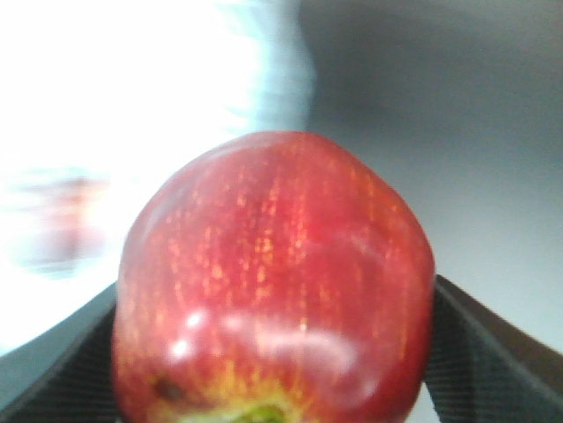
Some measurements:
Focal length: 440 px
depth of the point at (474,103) 35.2 cm
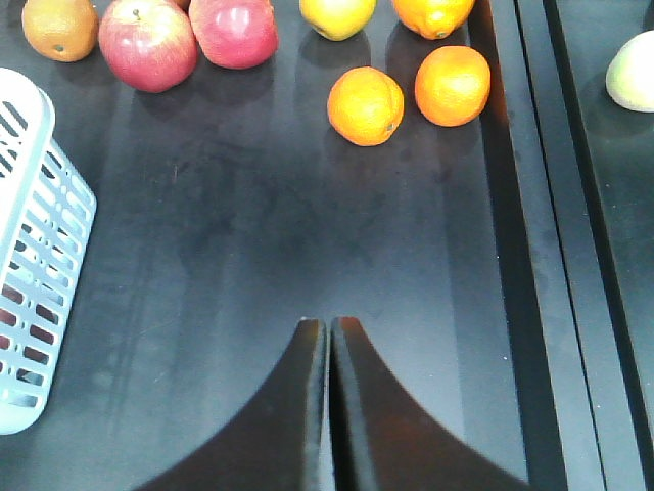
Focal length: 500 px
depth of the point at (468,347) 43.8 cm
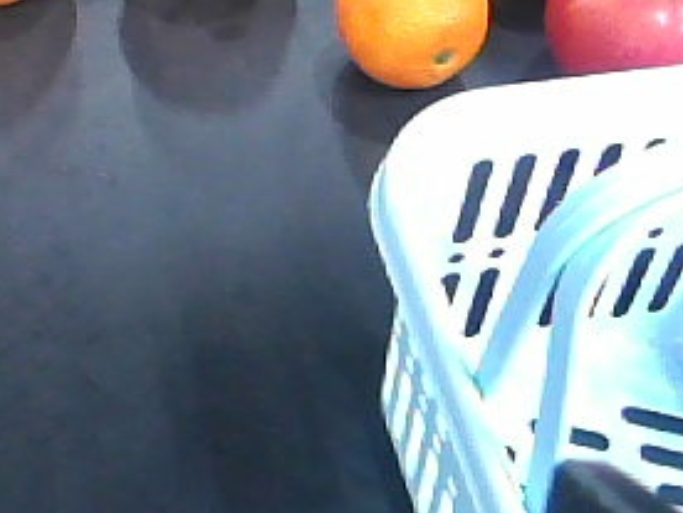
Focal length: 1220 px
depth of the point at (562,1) 61.6 cm
